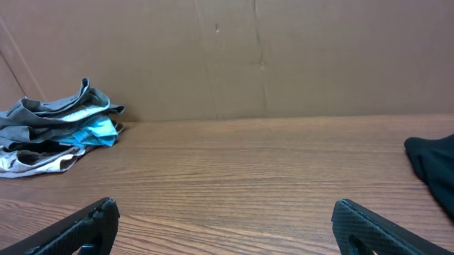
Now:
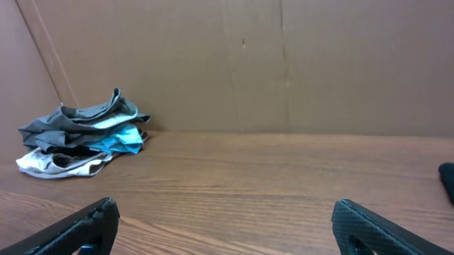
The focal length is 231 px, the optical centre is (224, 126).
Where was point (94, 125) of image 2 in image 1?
[62, 118]
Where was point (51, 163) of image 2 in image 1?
[16, 161]
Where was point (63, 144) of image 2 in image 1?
[28, 140]
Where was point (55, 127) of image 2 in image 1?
[17, 122]
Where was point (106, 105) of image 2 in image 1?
[75, 96]
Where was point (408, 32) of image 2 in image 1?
[375, 13]
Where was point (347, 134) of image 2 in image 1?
[322, 116]
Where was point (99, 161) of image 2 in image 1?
[71, 155]
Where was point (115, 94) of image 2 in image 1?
[84, 85]
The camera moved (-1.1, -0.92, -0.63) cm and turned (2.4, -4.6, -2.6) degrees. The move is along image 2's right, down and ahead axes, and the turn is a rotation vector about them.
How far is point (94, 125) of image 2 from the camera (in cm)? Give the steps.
In image 1: (62, 118)
Lens distortion: small
Corrected for the turn = (62, 118) rotated by (-2.4, 4.6, 2.6) degrees = (89, 121)
Shift in x = 89 - 94 = -5 px, too small to triangulate
Depth by eye ≈ 58.5 cm
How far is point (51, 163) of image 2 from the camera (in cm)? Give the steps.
In image 1: (16, 161)
Lens distortion: small
Corrected for the turn = (16, 161) rotated by (-2.4, 4.6, 2.6) degrees = (45, 160)
Shift in x = 45 - 51 = -6 px, too small to triangulate
Depth by eye ≈ 54.7 cm
